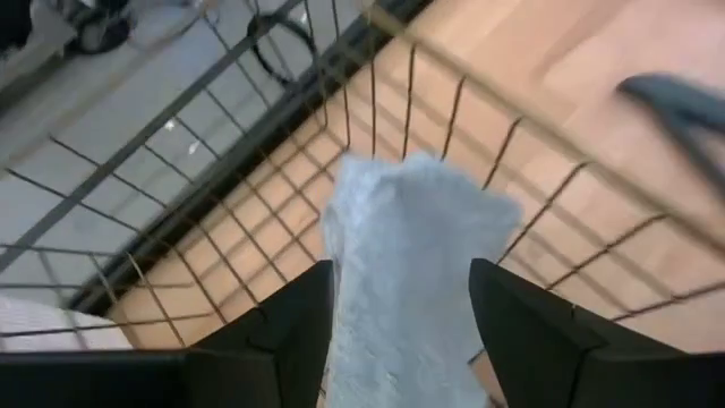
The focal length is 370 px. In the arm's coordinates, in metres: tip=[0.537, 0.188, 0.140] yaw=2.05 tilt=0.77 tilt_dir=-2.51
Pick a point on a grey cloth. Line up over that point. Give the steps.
Grey cloth: at (403, 261)
Going straight down, the gripper lands at: (408, 304)
Error right in the image ≈ -0.002 m
Error up in the image ≈ 0.017 m
Image right, in the arm's axes = (cos(yaw), sin(yaw)) = (cos(2.05), sin(2.05)) = (-0.461, 0.887)
Image up, in the arm's axes = (-sin(yaw), cos(yaw)) = (-0.887, -0.461)
Move = error right · image right + error up · image up = -0.002 · (-0.461, 0.887) + 0.017 · (-0.887, -0.461) = (-0.014, -0.010) m
Target = tip + move = (0.537, 0.188) + (-0.014, -0.010) = (0.523, 0.178) m
Length of the move = √((-0.014)² + (-0.010)²) = 0.017 m
Lined up to begin with (within 0.02 m)? 0.017 < 0.02, so yes
